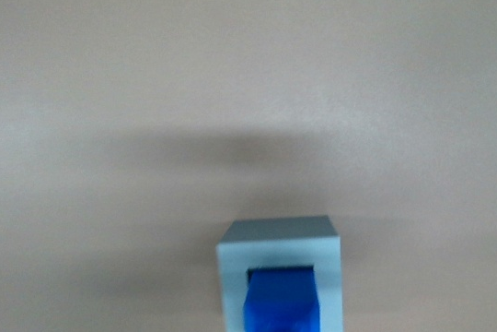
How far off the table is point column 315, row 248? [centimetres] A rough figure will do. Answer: 8 cm
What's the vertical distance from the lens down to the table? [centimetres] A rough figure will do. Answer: 33 cm
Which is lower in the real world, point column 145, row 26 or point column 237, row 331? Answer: point column 145, row 26
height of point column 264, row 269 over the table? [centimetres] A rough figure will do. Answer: 8 cm
